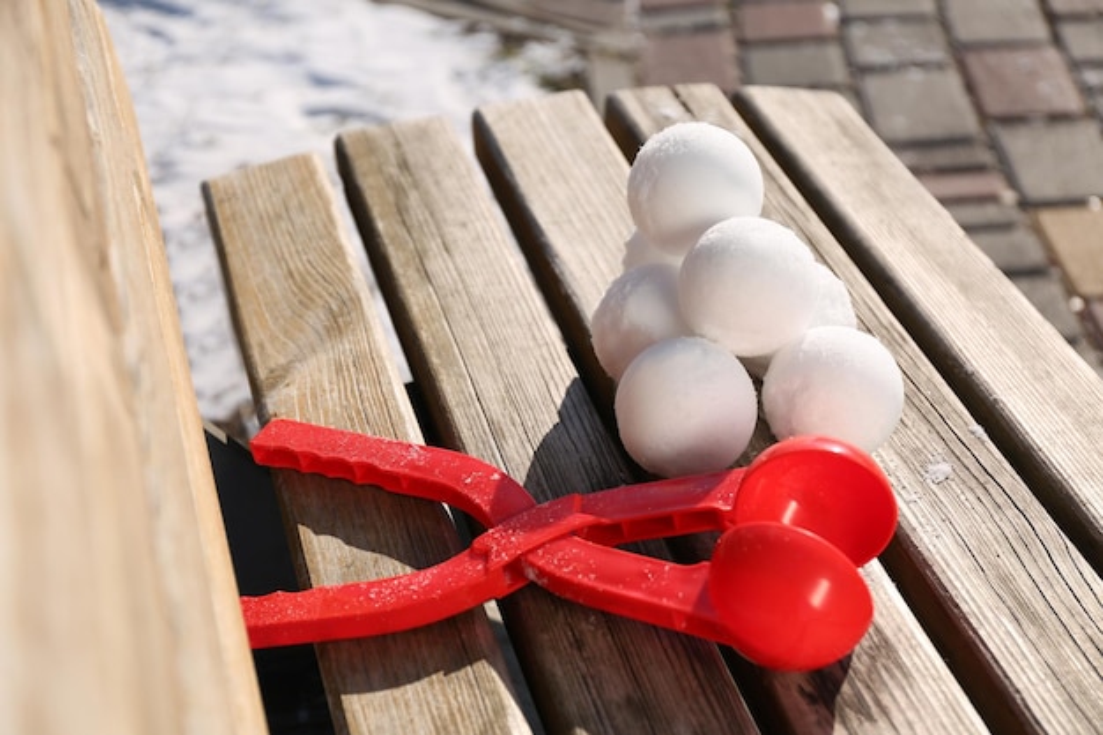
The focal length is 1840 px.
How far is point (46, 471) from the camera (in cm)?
67.2
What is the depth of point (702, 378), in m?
0.96
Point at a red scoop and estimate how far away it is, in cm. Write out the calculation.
Position in the image: (580, 563)
Edge pixels: (242, 600), (876, 552)
Apparent span = √((876 − 242)² + (600 − 552)²) = 636 px
Physical span ≈ 31.9 cm
Distance = focal length × physical span / apparent span = 1840 × 31.9 / 636 = 92.3 cm
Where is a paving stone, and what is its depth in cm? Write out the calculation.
Position in the image: (1022, 81)
Edge pixels: (966, 71), (1079, 92)
Apparent span = √((1079 − 966)² + (92 − 71)²) = 115 px
Physical span ≈ 11.8 cm
Distance = focal length × physical span / apparent span = 1840 × 11.8 / 115 = 188.8 cm
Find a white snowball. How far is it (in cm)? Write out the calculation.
Position in the image: (834, 388)
Edge pixels: (763, 383), (903, 393)
Apparent span = √((903 − 763)² + (393 − 383)²) = 140 px
Physical span ≈ 7.3 cm
Distance = focal length × physical span / apparent span = 1840 × 7.3 / 140 = 95.9 cm
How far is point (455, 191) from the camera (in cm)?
123.5
